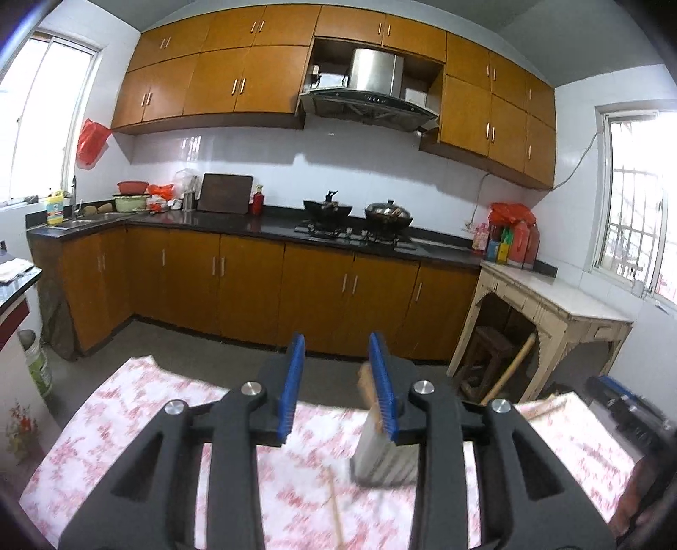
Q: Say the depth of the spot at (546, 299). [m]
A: It's about 0.823 meters away.
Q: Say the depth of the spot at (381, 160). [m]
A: It's about 1.803 meters away.
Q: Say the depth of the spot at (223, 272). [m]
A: It's about 1.429 meters away.
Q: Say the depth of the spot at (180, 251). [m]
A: It's about 1.378 meters away.
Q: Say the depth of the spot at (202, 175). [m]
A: It's about 1.785 meters away.
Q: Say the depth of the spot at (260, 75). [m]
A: It's about 1.252 meters away.
